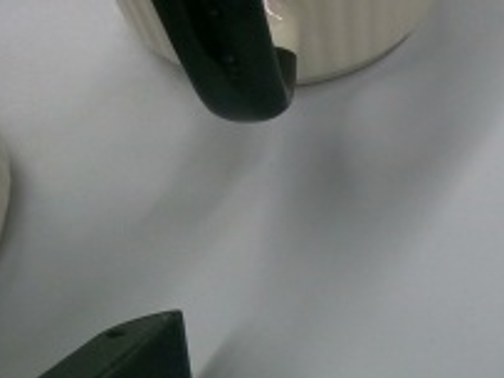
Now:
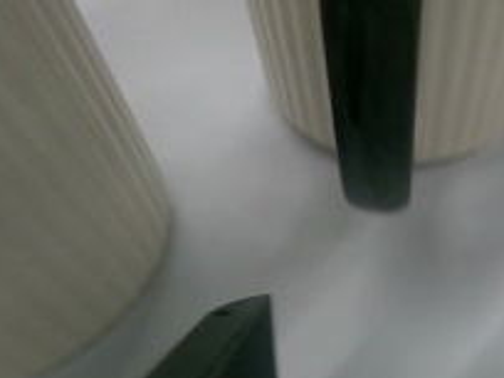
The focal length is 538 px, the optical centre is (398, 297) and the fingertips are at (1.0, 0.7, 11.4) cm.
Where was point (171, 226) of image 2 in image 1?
[16, 189]
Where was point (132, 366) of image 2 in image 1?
out of view
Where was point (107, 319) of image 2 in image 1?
out of view
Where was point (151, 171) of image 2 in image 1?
out of view
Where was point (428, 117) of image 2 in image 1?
[312, 29]
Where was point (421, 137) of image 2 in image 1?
[306, 51]
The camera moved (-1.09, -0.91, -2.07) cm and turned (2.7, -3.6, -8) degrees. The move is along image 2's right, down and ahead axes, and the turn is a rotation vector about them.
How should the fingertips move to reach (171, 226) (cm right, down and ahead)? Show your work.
Match in image 1: (16, 189)
Lens distortion: small
With the camera's turn undone = (16, 189) rotated by (-2.7, 3.6, 8) degrees = (84, 172)
Shift in x = 84 - 171 = -87 px
Pixels from centre = 84 - 398 = -314 px
Depth = (focal length * move right - pixels from centre * move ahead) / shift = (538 * (-1.09) - (-314) * (-2.07)) / (-87) = (-586.42 - 649.98) / (-87) = -1236.4 / (-87) = 14.2 cm
Right of the camera = (x - centre x) * depth / focal length = (171 - 398) * 14.2 / 538 = -6.0 cm
Down from the camera = (y - centre y) * depth / focal length = (226 - 297) * 14.2 / 538 = -1.9 cm
From the fingertips = (right, down, depth) - fingertips = (-6.0, -1.9, 14.2) - (1.0, 0.7, 11.4) = (-7.0, -2.6, 2.8) cm
Between the fingers? no
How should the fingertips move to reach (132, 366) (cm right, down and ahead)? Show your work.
Match in image 1: out of view, so can't triangulate
Estimated depth: about 12.6 cm
Right of the camera = (x - centre x) * depth / focal length = (132 - 398) * 12.6 / 538 = -6.2 cm
Down from the camera = (y - centre y) * depth / focal length = (366 - 297) * 12.6 / 538 = 1.6 cm
From the fingertips = (right, down, depth) - fingertips = (-6.2, 1.6, 12.6) - (1.0, 0.7, 11.4) = (-7.2, 0.9, 1.2) cm
Between the fingers? no
